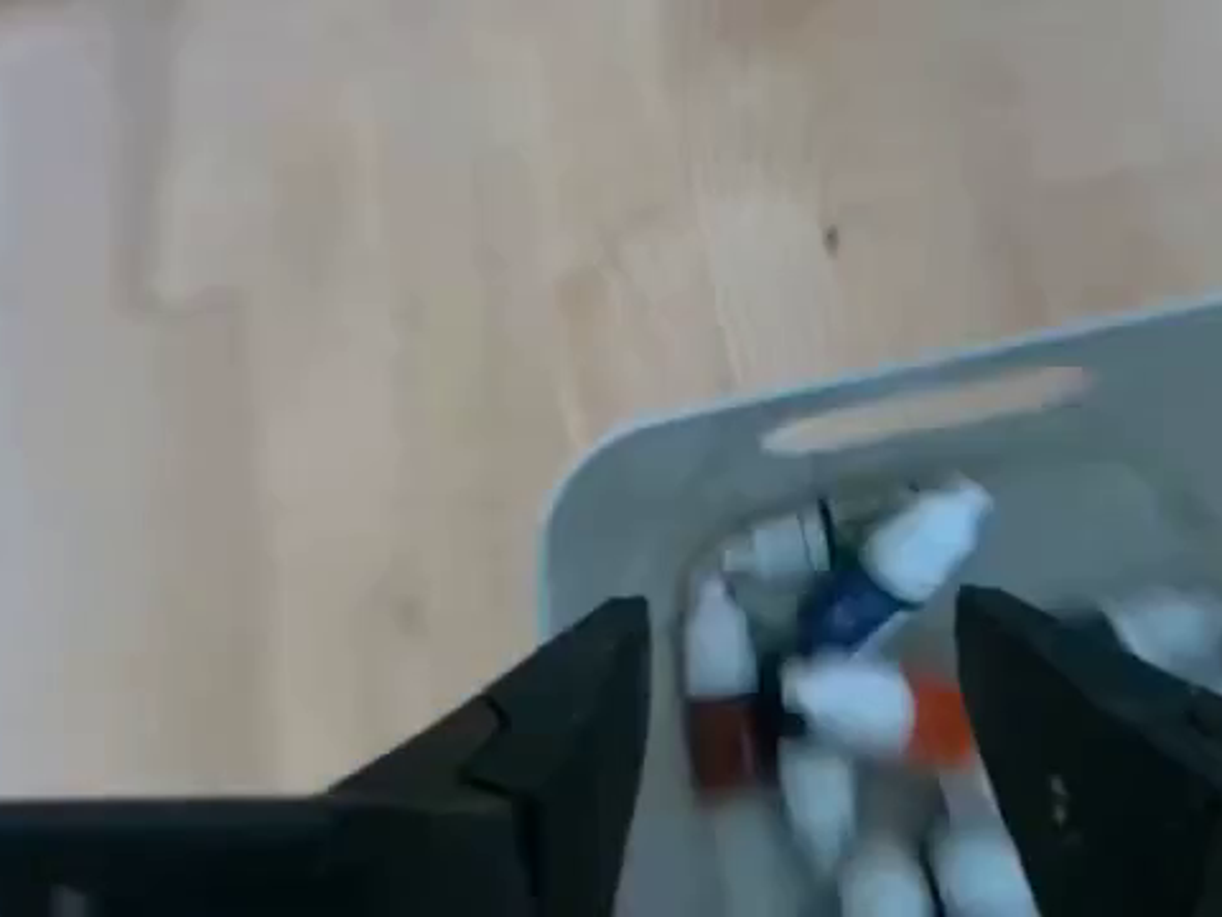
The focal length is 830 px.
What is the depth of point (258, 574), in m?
0.227
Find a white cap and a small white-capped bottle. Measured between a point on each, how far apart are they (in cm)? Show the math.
White cap: at (719, 650), depth ≈ 19.0 cm
Small white-capped bottle: at (882, 882), depth ≈ 17.1 cm
Difference in the image plane ≈ 5.6 cm
Depth difference = 19.0 − 17.1 = 1.9 cm
Total distance = √(difference in the image plane² + depth difference²) = √(5.6² + 1.9²) = 5.9 cm
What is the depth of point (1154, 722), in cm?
6.8
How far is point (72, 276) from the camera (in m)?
0.263
